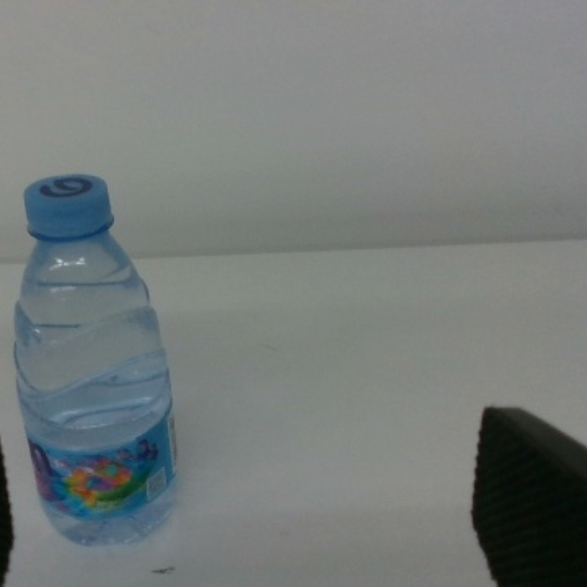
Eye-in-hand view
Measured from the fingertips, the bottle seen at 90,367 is 17.8 centimetres away.
